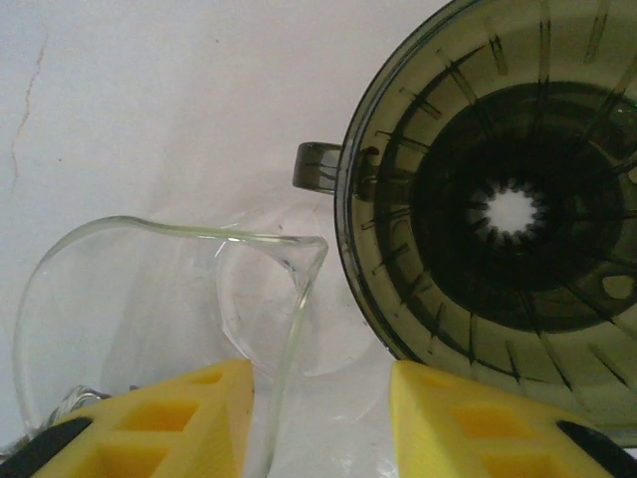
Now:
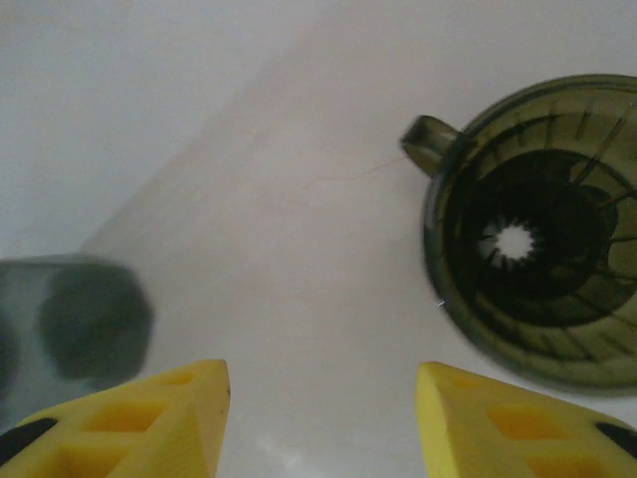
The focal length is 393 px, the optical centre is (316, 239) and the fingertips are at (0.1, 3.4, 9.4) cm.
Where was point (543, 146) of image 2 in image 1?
[468, 102]
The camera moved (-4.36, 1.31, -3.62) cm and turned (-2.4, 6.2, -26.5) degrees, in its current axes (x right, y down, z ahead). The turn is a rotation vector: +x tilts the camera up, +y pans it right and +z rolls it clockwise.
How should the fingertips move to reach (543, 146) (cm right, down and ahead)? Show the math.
Same point in image 1: (468, 102)
Lens distortion: small
Without the rotation = (468, 102) rotated by (2.4, -6.2, 26.5) degrees = (470, 161)
Shift in x = 470 - 543 = -73 px
Pixels from centre = 470 - 316 = 154 px
Depth = (focal length * move right - pixels from centre * move ahead) / shift = (393 * (-4.36) - 154 * (-3.62)) / (-73) = (-1713.48 - (-557.48)) / (-73) = -1156 / (-73) = 15.8 cm
Right of the camera ≈ 9.3 cm
Down from the camera ≈ -3.8 cm
Offset = (right, down, depth) - fingertips = (9.3, -3.8, 15.8) - (0.1, 3.4, 9.4) = (9.2, -7.2, 6.4) cm
Would the fingertips close on that exact spot? no
